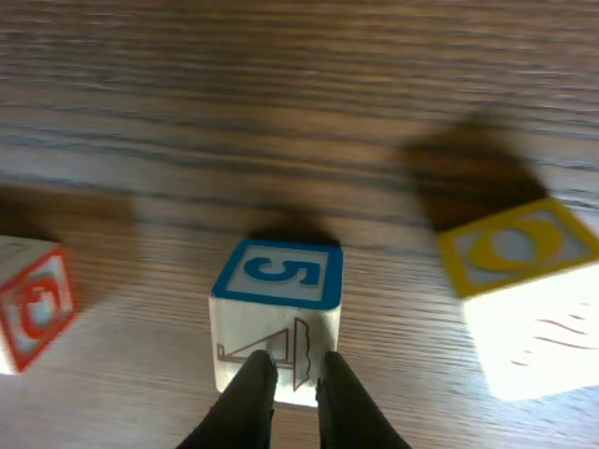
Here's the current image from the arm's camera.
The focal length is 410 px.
To guard the blue-framed block at (328,301) against a sideways collision with the plain-looking pale block at (530,266), on which side of the blue-framed block at (328,301) should a bumper go, right or left? Answer: right
With the photo rotated by one half turn, is the plain-looking pale block at (530,266) to the right or left of the blue-framed block at (328,301)? Answer: left
